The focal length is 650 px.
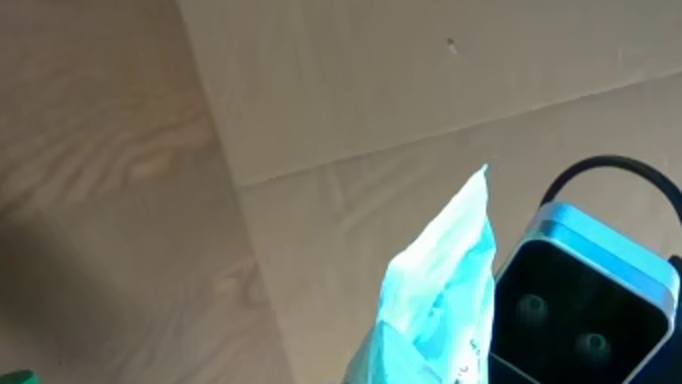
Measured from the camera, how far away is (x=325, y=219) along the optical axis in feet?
3.191

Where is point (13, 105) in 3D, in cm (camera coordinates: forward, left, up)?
(56.6, 27.9, 7.4)

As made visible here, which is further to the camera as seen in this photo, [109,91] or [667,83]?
[667,83]

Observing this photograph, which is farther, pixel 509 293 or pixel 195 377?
pixel 195 377

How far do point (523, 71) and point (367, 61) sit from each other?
21.6 cm

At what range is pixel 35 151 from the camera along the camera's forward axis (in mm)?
577

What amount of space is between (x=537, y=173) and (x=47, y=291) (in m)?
0.632

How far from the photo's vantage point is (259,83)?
3.114 feet

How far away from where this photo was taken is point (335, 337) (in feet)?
3.303

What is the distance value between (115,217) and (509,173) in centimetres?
52.4

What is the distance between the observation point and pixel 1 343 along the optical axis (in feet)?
1.609

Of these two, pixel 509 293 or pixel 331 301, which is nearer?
pixel 509 293

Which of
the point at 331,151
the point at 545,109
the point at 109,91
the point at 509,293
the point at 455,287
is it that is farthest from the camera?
the point at 331,151

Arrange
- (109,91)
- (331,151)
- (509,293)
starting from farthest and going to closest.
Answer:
(331,151) > (109,91) > (509,293)

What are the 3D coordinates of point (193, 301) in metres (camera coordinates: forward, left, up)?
(0.782, 0.175, -0.129)

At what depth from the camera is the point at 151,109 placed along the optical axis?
0.797 meters

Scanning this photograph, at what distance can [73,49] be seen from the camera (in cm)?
67.0

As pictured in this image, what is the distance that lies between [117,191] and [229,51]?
0.339m

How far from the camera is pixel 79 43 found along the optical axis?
26.81 inches

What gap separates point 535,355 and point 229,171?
2.745 feet

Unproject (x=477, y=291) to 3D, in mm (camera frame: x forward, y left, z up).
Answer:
(103, -22, -16)

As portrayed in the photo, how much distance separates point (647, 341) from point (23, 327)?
19.14 inches

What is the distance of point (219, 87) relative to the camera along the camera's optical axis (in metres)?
0.961
